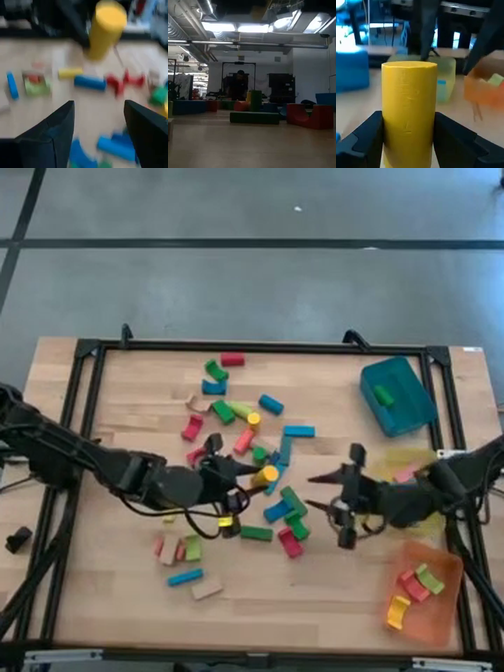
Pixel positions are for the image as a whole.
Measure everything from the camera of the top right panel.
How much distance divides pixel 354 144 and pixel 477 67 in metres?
0.508

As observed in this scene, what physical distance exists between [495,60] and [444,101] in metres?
0.182

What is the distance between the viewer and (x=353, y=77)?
18.33 inches

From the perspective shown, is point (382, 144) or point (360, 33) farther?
point (360, 33)

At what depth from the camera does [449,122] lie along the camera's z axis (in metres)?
0.091

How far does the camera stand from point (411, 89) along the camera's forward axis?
0.084 meters

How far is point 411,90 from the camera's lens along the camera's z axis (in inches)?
3.33

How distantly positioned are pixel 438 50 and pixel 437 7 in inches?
20.46

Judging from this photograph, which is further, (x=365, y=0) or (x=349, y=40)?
(x=349, y=40)

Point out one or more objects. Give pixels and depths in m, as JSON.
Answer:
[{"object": "yellow cylinder", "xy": [409, 118], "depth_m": 0.087}]

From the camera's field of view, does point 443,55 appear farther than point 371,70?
Yes

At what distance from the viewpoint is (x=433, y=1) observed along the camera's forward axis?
0.621 feet

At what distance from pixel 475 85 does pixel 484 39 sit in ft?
0.917

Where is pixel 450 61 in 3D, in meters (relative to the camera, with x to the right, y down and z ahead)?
(0.082, -0.060, 0.513)

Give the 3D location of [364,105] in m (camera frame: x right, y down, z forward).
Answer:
(-0.148, 0.057, 0.450)

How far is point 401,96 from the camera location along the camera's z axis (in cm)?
8.5

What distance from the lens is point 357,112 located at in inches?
16.76

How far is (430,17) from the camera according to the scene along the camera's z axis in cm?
19.0
